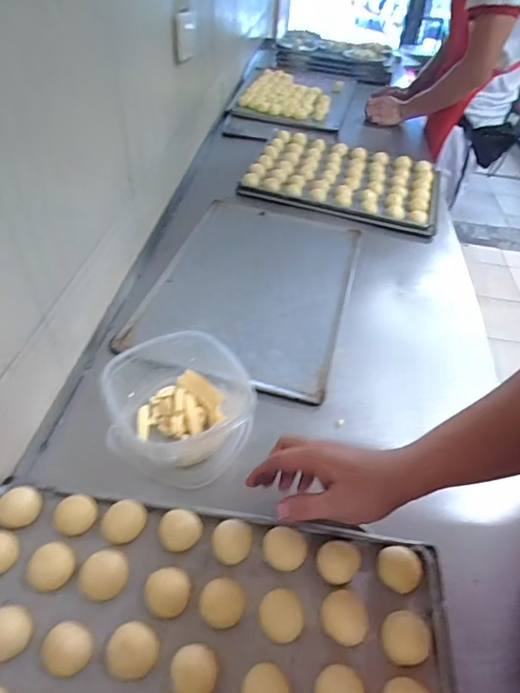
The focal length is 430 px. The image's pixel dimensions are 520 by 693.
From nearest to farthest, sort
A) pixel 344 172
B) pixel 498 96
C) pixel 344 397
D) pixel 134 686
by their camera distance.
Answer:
1. pixel 134 686
2. pixel 344 397
3. pixel 344 172
4. pixel 498 96

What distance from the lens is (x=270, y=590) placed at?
40.0 centimetres

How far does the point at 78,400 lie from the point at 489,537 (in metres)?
0.538

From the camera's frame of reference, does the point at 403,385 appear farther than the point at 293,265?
No

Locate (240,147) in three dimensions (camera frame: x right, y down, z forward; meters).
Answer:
(-0.053, -0.555, 1.201)

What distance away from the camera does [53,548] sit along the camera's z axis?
1.322ft

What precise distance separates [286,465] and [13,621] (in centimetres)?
27.0

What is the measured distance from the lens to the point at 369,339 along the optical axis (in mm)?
713

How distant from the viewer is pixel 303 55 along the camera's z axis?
1890 millimetres

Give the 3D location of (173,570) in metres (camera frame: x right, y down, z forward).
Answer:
(-0.081, 0.208, 0.400)

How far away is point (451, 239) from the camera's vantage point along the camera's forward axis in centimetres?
93.2

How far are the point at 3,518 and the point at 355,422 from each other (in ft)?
1.374

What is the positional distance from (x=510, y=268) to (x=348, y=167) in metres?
1.890

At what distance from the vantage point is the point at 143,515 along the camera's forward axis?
433mm

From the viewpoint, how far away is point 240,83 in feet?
5.038

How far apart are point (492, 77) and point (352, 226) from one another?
0.724 meters

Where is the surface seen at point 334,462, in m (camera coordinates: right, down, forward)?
(0.068, 0.106, 0.394)

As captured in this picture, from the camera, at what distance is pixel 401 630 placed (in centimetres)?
38.0

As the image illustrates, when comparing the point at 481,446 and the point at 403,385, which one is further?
the point at 403,385

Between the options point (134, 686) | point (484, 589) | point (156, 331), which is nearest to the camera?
point (134, 686)

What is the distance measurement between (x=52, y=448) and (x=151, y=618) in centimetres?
24.7

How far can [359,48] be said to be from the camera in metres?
1.747

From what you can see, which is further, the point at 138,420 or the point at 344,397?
the point at 344,397
